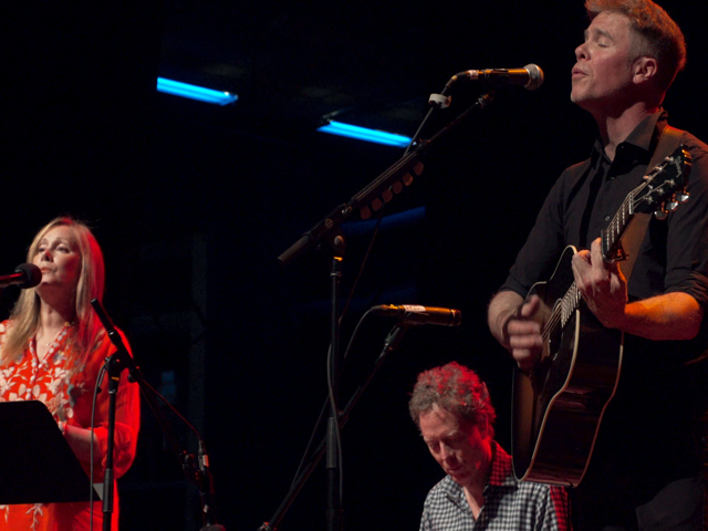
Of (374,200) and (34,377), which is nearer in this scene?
(374,200)

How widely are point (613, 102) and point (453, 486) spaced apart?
7.63 feet

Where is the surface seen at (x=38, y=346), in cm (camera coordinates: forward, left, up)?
(630, 122, -31)

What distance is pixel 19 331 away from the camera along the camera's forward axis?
6.36m

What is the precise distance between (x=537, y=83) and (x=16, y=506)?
239cm

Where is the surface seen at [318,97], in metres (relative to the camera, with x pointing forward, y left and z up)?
(14.62, 0.32, 1.50)

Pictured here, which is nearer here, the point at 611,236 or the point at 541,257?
the point at 611,236

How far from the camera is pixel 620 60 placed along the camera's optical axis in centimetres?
426

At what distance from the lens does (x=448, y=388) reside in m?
6.27

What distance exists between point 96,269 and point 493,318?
240 cm

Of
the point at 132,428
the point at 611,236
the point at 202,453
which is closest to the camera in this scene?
the point at 611,236

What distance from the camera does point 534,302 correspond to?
15.1 feet

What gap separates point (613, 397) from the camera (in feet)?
12.2

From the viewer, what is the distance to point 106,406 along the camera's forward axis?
589 centimetres

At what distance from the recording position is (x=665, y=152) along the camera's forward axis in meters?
4.01

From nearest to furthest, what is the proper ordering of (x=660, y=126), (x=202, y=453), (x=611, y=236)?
(x=611, y=236)
(x=660, y=126)
(x=202, y=453)

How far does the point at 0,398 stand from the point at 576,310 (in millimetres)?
2950

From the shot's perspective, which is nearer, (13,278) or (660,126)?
(660,126)

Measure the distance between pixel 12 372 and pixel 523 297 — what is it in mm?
2200

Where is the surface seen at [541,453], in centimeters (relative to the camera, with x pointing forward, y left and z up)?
(389, -45, -45)

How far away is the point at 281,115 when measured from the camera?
15554 mm

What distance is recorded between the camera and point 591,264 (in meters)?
3.46

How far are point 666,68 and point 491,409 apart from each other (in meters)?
2.38
